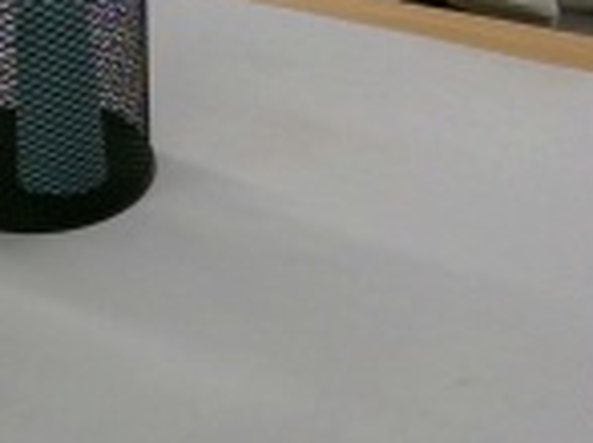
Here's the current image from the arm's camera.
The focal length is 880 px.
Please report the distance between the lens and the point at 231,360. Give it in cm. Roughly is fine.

25 cm

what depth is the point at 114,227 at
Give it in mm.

293 mm

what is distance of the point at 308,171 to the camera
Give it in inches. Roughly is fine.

13 in

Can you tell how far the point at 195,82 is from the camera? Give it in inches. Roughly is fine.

15 in

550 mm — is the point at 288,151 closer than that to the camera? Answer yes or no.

yes

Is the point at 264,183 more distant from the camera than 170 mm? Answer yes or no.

yes

